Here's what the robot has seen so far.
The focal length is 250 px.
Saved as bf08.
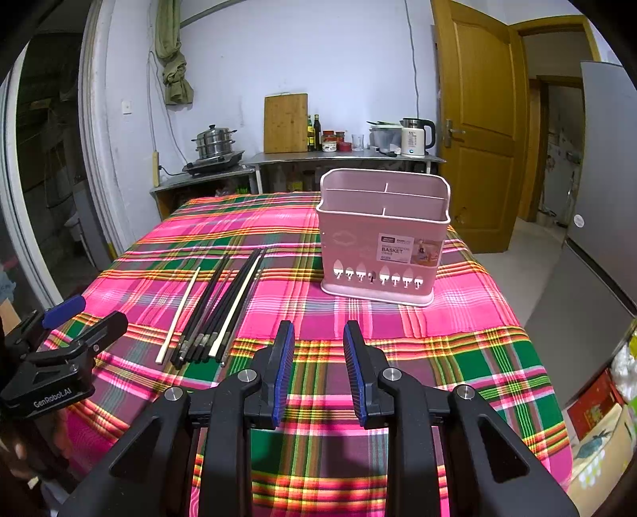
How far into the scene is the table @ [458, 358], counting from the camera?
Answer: 20.6 cm
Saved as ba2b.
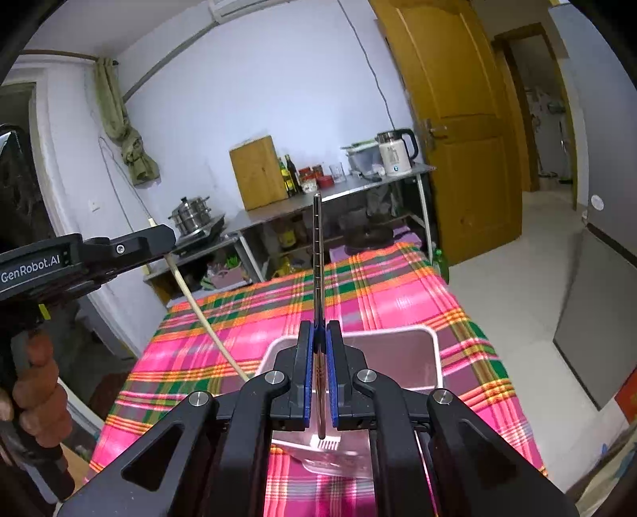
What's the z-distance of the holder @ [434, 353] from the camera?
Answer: 15.8 cm
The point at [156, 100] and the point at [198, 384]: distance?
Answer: 190.0 cm
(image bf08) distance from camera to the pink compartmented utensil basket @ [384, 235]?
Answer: 24.9 cm
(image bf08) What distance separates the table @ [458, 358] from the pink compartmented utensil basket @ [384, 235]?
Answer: 15.2 cm
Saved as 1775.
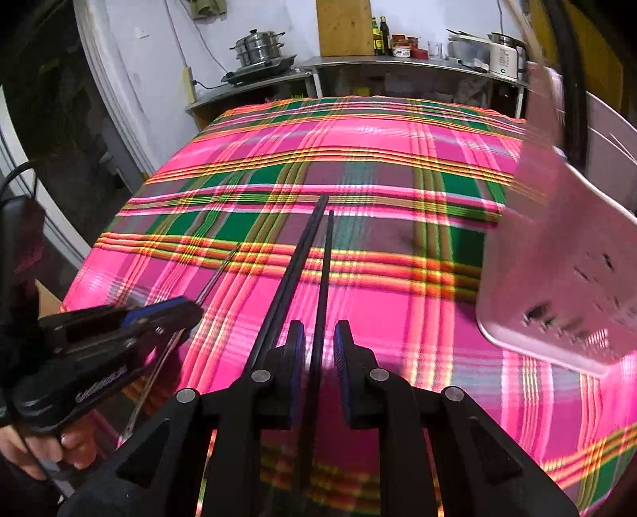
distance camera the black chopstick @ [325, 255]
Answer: 17.5 cm
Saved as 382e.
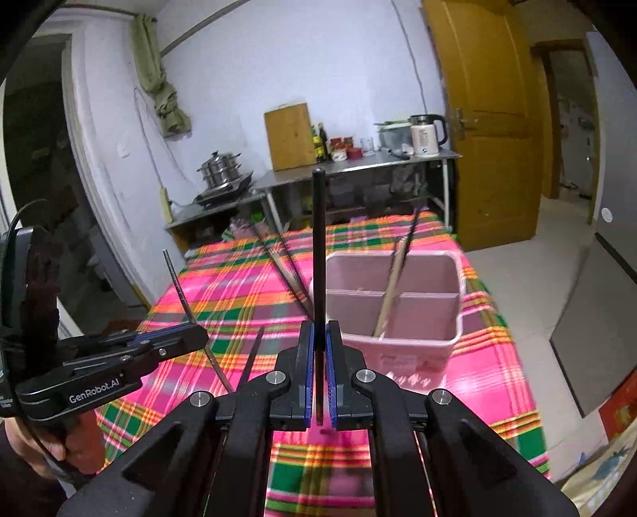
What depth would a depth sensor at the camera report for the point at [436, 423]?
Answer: 5.6 cm
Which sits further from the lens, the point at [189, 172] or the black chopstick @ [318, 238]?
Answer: The point at [189, 172]
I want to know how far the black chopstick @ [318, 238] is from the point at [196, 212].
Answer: 150.5 cm
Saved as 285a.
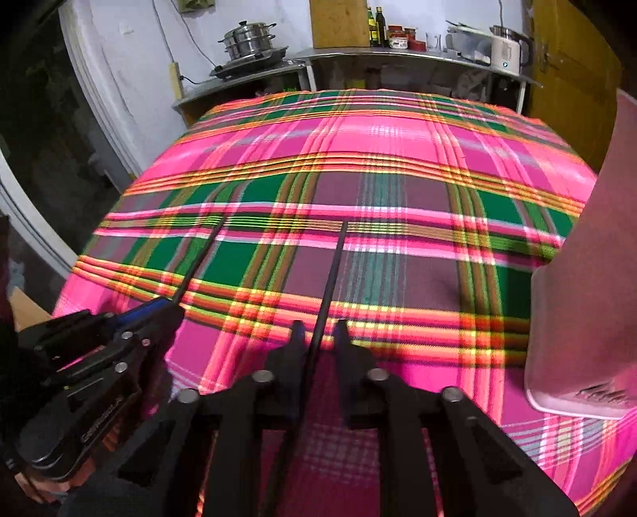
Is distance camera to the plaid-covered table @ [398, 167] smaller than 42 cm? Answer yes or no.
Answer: Yes
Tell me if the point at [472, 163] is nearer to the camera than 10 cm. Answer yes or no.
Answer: No
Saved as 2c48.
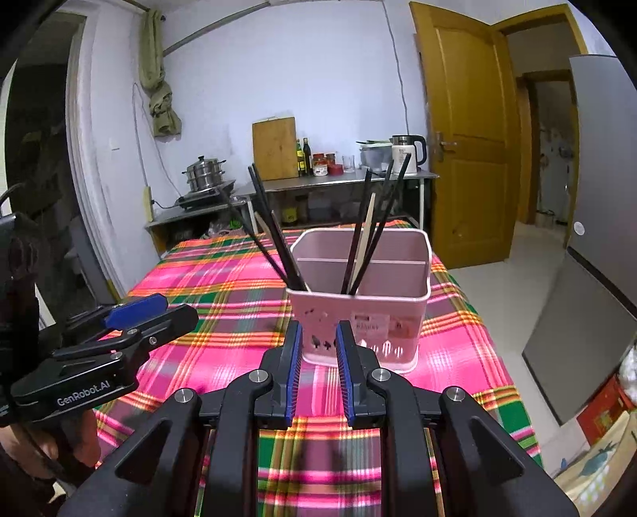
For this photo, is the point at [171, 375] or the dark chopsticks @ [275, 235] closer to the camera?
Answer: The dark chopsticks @ [275, 235]
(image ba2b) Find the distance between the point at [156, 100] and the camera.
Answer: 119.0 cm
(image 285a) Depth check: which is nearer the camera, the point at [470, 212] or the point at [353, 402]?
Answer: The point at [353, 402]
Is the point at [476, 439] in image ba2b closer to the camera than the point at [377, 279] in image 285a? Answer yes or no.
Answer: Yes
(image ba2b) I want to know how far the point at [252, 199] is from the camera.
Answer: 156.3 cm
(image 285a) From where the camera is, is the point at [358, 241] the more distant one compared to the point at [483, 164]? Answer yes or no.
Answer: No
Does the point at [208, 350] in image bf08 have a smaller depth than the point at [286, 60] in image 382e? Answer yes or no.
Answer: Yes
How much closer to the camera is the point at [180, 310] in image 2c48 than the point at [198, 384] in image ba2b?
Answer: 24.3 cm
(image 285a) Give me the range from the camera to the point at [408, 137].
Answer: 22.0 cm
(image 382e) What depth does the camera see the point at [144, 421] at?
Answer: 26.8 cm
